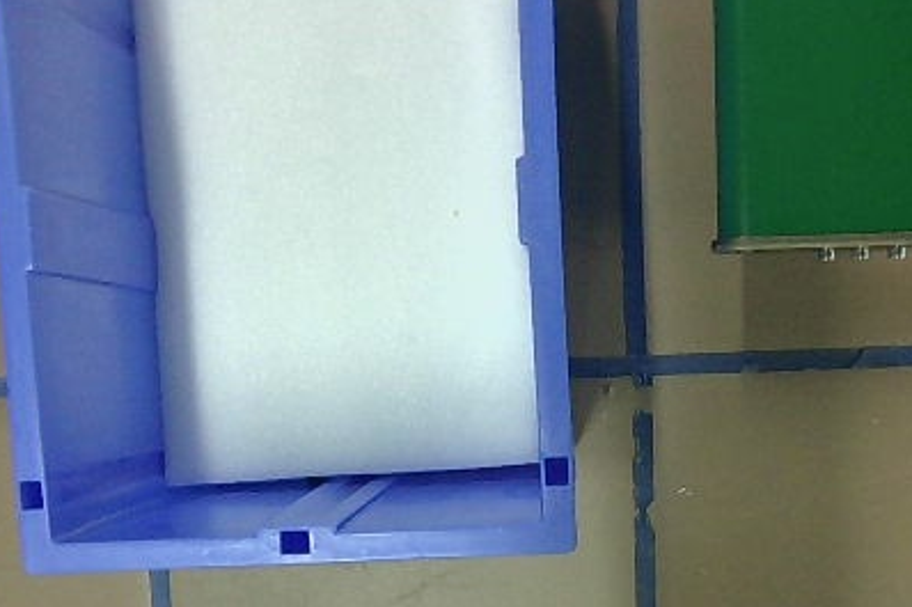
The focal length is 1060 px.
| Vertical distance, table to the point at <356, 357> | 0.034 m. |
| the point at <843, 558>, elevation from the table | 0.000 m. |
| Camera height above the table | 0.511 m. |
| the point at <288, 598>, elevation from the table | 0.000 m. |
